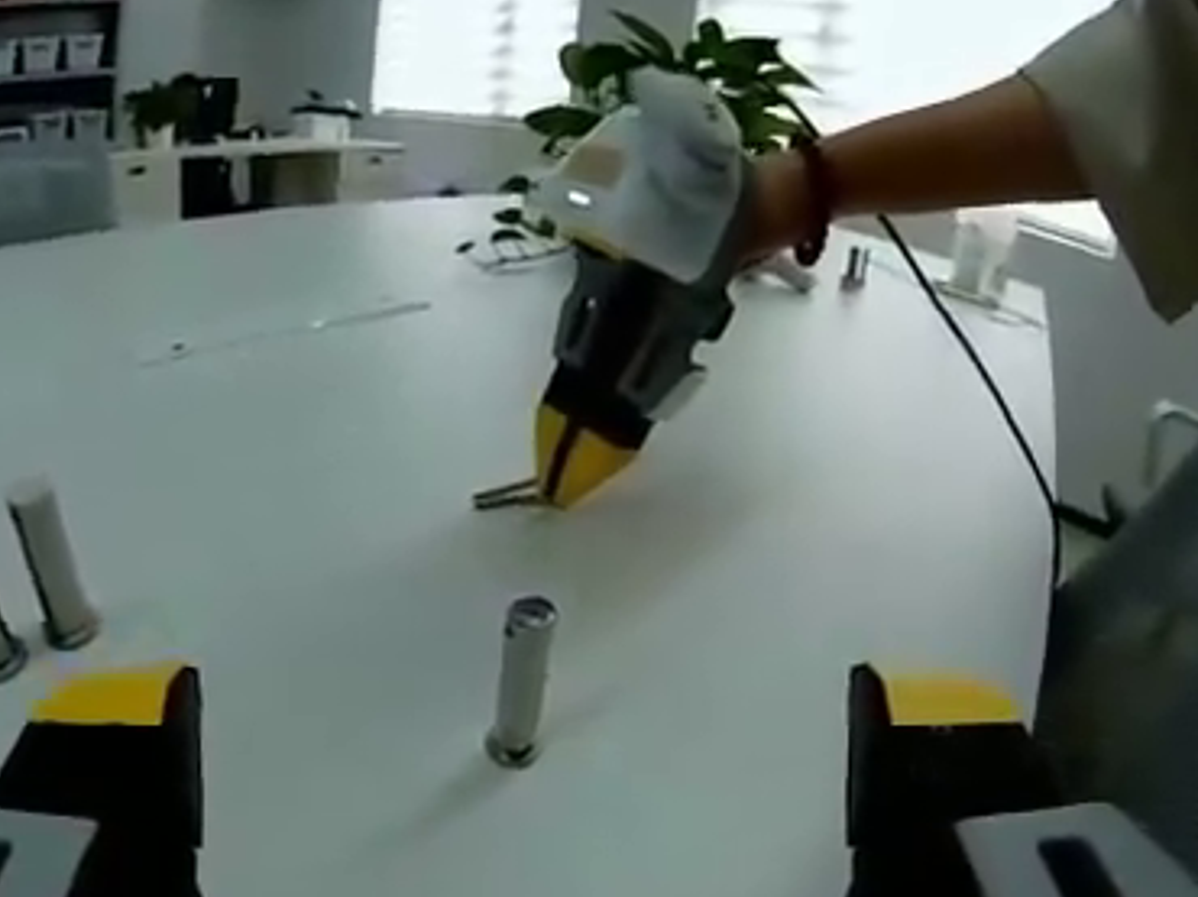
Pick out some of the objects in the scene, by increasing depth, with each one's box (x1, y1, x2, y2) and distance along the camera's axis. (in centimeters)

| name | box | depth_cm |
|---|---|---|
| green potted plant | [123, 74, 198, 149] | 283.3 |
| white desk | [110, 136, 405, 227] | 337.9 |
| green potted plant | [291, 87, 363, 142] | 353.3 |
| white storage bin | [23, 36, 62, 74] | 361.1 |

